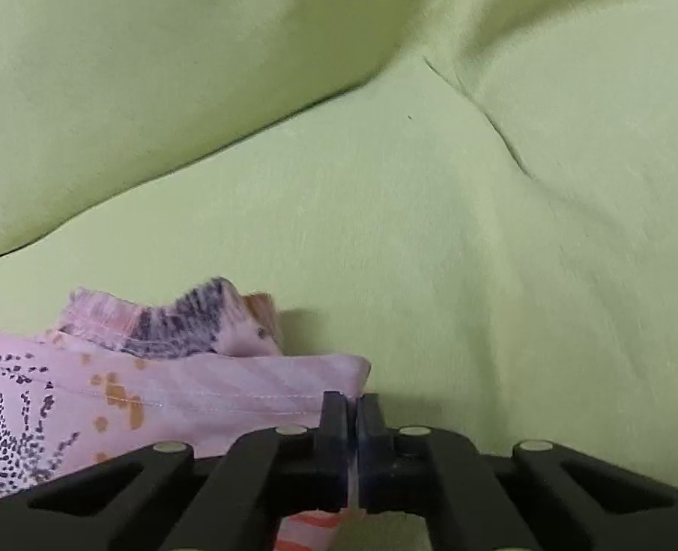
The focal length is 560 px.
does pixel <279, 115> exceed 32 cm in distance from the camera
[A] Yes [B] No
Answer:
A
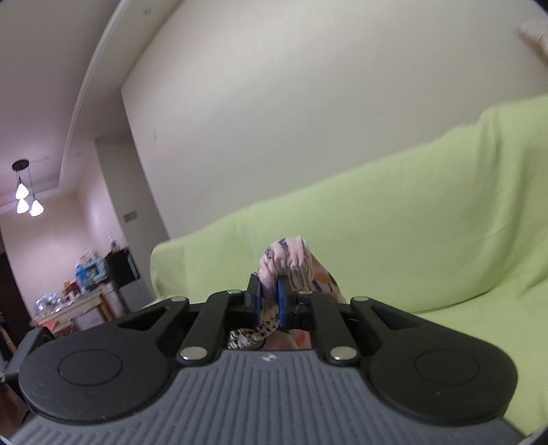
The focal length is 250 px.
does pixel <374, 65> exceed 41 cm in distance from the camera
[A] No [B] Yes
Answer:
B
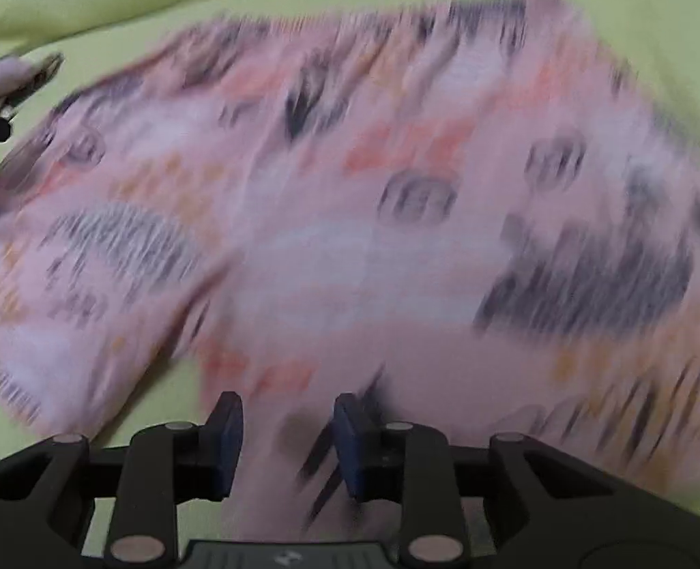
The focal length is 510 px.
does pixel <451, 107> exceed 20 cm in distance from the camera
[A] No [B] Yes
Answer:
B
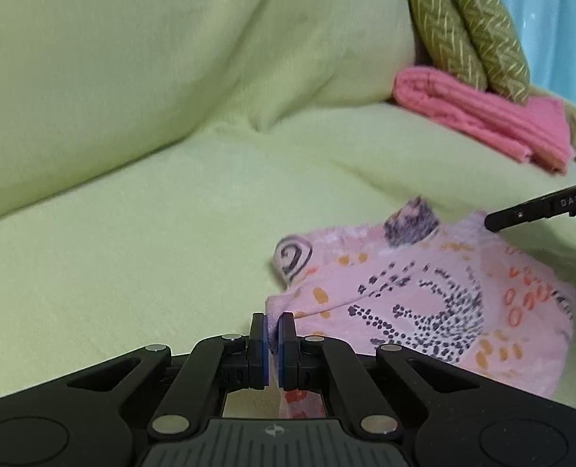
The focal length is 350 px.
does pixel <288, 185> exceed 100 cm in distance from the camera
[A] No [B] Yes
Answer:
A
